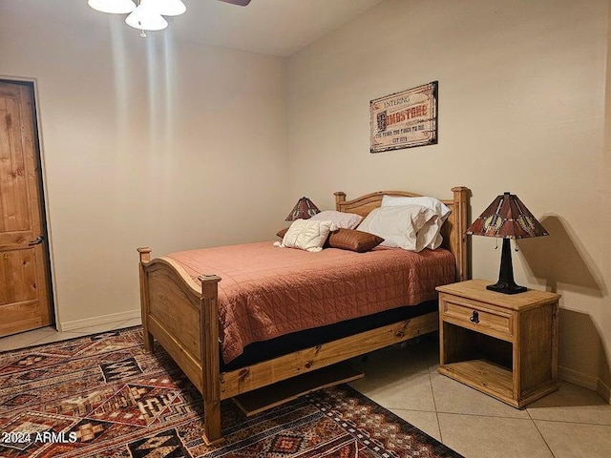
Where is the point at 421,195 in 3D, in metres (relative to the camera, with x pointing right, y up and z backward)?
(0.96, 0.28, -3.35)

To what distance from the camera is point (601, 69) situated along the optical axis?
2.24 meters

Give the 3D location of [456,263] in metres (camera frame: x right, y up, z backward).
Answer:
(1.12, -0.26, -2.99)

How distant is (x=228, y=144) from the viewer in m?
4.56

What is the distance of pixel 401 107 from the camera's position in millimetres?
3451

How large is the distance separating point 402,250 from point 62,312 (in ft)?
10.3

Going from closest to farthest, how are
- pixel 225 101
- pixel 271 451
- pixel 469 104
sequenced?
pixel 271 451
pixel 469 104
pixel 225 101

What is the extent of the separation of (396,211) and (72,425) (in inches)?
97.5

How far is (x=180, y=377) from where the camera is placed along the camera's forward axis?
8.88ft

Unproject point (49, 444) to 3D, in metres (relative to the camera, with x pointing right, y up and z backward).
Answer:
(-1.28, -1.07, -2.02)

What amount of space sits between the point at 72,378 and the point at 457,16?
3.73m

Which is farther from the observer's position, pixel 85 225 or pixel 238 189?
pixel 238 189

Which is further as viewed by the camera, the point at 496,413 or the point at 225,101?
the point at 225,101

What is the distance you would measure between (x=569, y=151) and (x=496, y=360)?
4.71 ft

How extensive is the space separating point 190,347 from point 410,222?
5.59 ft

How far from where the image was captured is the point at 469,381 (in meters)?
2.50

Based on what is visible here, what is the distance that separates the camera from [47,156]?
361cm

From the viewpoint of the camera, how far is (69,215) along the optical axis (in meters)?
3.75

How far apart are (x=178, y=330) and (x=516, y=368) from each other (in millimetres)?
1941

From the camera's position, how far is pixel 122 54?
392cm

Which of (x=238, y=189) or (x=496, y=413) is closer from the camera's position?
(x=496, y=413)

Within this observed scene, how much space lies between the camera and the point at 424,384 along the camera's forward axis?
255cm

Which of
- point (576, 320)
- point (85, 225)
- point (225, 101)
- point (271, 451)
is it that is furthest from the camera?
point (225, 101)
